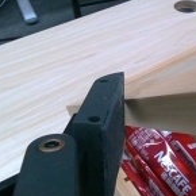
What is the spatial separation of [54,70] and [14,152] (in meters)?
0.138

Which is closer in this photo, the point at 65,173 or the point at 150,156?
the point at 65,173

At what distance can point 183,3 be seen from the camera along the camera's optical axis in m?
0.537

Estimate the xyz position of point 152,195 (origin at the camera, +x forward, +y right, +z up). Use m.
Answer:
(0.219, 0.041, -0.073)

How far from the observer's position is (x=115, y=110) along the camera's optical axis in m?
0.089

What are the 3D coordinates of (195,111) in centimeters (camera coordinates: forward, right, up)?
(7.4, 2.5, -0.4)

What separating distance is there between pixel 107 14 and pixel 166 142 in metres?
0.364

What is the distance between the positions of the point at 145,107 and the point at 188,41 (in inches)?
15.15

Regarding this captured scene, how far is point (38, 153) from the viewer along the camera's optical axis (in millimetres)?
73

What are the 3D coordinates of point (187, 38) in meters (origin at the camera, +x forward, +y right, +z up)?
(0.456, 0.144, 0.096)

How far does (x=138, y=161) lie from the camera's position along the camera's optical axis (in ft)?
0.769

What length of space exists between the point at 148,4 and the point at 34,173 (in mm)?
529

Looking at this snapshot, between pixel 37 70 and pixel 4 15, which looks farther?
pixel 4 15

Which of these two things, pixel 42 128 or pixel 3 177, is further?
pixel 42 128

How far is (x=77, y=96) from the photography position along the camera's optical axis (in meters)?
0.399

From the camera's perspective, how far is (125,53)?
0.450m

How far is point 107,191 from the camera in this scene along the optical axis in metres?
0.082

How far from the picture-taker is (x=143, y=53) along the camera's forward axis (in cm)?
44.3

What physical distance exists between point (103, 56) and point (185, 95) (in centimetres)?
38.5

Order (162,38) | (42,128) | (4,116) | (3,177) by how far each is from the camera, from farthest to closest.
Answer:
(162,38) > (4,116) > (42,128) > (3,177)

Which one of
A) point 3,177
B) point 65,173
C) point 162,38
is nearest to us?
point 65,173

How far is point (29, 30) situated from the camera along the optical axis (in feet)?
5.782

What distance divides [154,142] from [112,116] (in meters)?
0.158
